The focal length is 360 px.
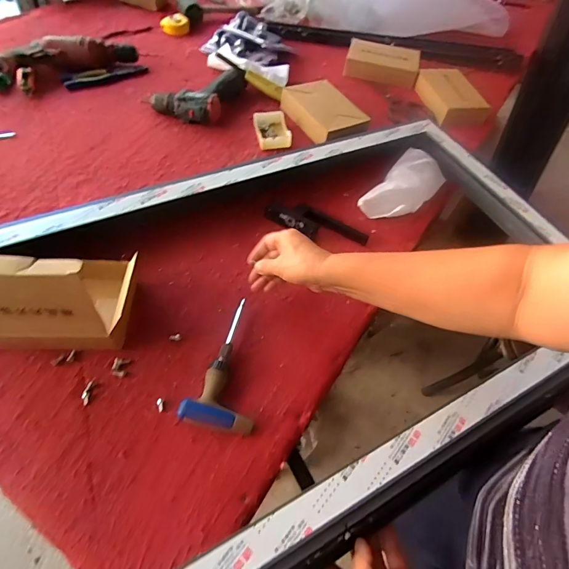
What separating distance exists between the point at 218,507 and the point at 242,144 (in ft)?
2.210

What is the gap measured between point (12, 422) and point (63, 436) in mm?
65

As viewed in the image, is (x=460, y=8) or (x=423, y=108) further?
(x=460, y=8)

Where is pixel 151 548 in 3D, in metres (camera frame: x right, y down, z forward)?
(-0.138, 0.274, 0.374)

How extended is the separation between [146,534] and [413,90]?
42.33 inches

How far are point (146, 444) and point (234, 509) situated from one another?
12.6 centimetres

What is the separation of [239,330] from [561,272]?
0.374 metres

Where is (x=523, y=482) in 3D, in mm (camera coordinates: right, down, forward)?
(146, 121, 221)

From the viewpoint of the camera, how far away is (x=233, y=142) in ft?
2.579

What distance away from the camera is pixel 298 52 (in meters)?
1.010

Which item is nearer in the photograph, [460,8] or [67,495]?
[67,495]

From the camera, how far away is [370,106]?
0.974 m

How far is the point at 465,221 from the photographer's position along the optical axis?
0.787 metres

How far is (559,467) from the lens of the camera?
205 mm

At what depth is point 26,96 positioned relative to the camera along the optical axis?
2.582 feet

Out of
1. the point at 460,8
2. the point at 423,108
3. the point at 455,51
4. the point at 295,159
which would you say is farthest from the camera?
the point at 460,8

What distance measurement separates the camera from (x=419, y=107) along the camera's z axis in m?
0.917

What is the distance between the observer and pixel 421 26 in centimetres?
119.9

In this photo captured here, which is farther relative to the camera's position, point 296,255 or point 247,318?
point 247,318

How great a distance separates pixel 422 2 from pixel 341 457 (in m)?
1.598

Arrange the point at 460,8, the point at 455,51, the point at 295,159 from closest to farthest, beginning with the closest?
the point at 295,159
the point at 455,51
the point at 460,8

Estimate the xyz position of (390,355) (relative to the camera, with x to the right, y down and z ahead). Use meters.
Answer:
(0.397, 0.268, 1.357)

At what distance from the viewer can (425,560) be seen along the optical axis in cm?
76.3
